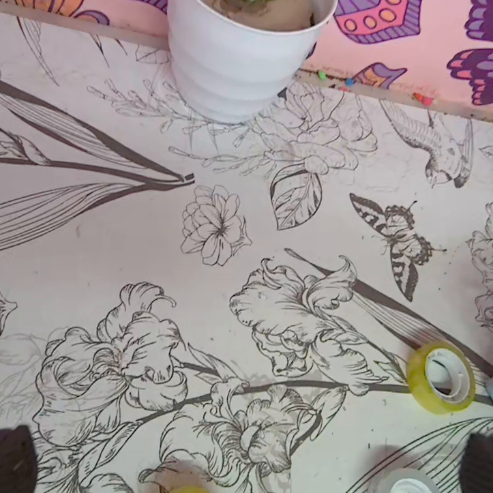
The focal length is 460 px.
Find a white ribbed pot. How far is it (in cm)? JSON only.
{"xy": [233, 62], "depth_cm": 33.2}
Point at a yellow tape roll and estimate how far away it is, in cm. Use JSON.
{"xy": [438, 354], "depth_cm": 34.6}
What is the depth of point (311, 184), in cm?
40.6
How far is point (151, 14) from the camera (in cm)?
45.3
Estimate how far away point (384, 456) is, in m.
0.311
